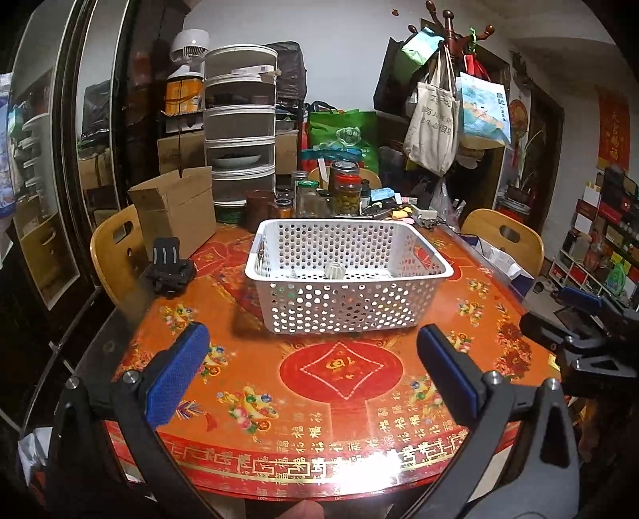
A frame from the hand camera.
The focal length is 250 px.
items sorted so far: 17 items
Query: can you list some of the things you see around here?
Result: plastic basket, cardboard box, jars, hanging bags, chairs, stacked drawers
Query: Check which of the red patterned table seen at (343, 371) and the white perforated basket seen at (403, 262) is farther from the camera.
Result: The white perforated basket
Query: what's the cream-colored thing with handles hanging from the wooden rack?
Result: it's a cloth tote bag.
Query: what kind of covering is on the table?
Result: it's a shiny red-orange cover with flowers and chinese characters printed on it.
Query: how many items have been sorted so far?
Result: 17 items have been sorted so far.
